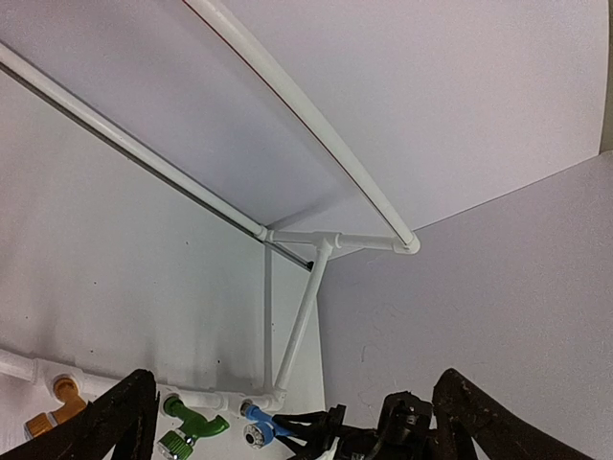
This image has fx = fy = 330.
### Suppose the pipe at (379, 200) leans over sideways onto the green plastic faucet at (175, 445). Which side of the pipe at (379, 200) should be propped, left or right, camera's view?
left

### Subtracting the camera distance of the green plastic faucet at (175, 445) from that of the pipe at (379, 200), is the result positive or negative?
positive

### If a portrait-mode effect kept the foreground crisp and blurred the background, which of the pipe at (379, 200) or the green plastic faucet at (175, 445) would end up sharper?
the green plastic faucet

### Excluding the object nearer the right edge of the view, which one remains, the green plastic faucet at (175, 445) or the pipe at (379, 200)?
the green plastic faucet

